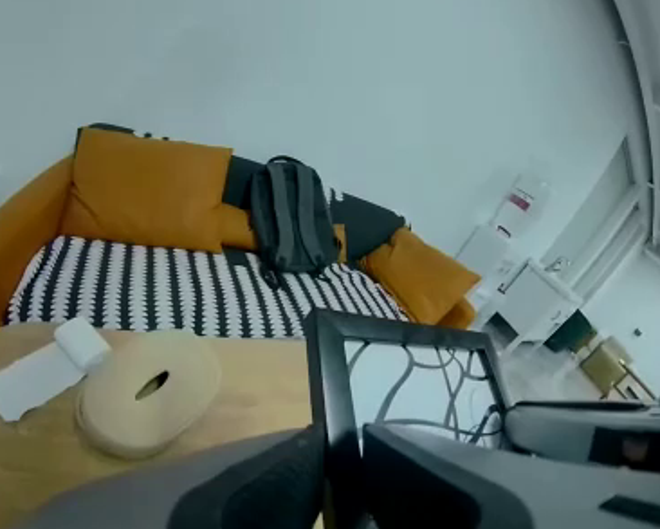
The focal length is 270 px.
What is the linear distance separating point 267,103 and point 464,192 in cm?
122.5

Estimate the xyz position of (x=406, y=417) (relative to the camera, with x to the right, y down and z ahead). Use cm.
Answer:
(3.8, 7.5, 11.8)

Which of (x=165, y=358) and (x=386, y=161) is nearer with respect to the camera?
(x=165, y=358)

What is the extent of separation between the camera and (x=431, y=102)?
46.29 inches

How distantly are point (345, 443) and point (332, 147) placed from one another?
122.2cm

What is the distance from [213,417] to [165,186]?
714 mm

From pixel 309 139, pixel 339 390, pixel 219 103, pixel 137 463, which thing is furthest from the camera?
pixel 309 139

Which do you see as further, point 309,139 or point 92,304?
point 309,139

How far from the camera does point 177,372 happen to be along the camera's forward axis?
35.5cm

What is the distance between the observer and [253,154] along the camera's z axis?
3.492ft

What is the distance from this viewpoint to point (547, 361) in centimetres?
270.6

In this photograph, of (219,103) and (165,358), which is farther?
(219,103)

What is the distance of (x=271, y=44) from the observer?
851mm

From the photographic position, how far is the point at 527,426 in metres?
0.121

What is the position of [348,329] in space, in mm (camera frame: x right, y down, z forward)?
(9, 32, 129)

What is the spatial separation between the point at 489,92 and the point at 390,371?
5.535 feet

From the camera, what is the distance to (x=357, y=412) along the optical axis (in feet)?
0.367

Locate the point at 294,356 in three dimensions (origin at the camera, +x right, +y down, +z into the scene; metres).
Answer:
(-0.082, 0.211, 0.600)

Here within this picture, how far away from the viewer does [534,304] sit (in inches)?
87.64

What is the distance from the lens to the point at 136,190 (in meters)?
0.741

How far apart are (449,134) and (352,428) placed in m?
1.555

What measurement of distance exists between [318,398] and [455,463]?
0.206ft

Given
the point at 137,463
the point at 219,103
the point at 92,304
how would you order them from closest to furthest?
the point at 137,463 → the point at 92,304 → the point at 219,103
